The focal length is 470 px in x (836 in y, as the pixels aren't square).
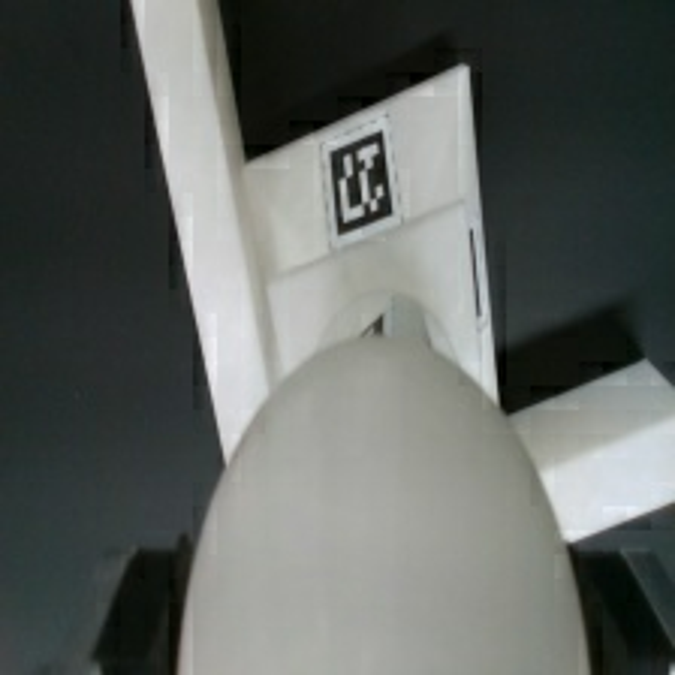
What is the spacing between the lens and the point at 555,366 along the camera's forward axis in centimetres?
20.3

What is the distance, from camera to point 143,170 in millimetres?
187

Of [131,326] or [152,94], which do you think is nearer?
[152,94]

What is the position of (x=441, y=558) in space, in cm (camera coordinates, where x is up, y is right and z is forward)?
(-1.7, 1.3, 6.2)

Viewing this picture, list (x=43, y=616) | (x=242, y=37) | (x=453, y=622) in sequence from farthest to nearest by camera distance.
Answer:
(x=43, y=616), (x=242, y=37), (x=453, y=622)

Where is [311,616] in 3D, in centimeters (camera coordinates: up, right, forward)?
(-2.0, -0.4, 6.1)

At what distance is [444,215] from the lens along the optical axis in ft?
0.417

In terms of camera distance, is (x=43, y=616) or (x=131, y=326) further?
(x=43, y=616)

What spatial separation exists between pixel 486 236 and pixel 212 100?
0.110 m

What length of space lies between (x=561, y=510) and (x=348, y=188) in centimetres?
10.5

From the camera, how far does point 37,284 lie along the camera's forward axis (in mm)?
194

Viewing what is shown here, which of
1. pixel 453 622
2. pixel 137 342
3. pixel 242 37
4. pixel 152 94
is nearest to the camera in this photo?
pixel 453 622

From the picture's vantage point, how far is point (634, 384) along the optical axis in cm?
19.4

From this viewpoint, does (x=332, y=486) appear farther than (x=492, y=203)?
No

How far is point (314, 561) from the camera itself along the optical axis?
2.46 inches

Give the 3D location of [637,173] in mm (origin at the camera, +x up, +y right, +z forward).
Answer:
(35, 117, 189)

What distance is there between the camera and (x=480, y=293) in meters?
0.185

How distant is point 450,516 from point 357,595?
1.4 centimetres

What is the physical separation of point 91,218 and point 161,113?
5.7 centimetres

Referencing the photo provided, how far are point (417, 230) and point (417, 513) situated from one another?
7.1 centimetres

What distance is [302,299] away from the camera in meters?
0.131

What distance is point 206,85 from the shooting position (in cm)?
15.2

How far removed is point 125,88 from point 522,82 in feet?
0.497
